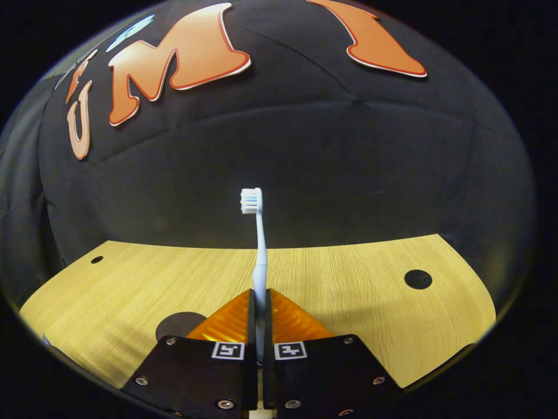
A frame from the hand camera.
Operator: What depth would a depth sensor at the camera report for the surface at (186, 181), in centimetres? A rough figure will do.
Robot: 33 centimetres
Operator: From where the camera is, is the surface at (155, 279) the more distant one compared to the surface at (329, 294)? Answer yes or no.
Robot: Yes
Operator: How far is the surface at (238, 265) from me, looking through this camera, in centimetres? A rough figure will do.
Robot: 35 centimetres
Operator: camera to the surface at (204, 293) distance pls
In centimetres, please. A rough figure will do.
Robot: 27 centimetres
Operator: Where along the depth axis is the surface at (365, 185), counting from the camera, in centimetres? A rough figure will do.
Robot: 29 centimetres
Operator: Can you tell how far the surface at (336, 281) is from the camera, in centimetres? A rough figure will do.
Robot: 27 centimetres
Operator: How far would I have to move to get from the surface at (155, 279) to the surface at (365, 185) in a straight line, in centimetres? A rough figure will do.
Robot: 46 centimetres
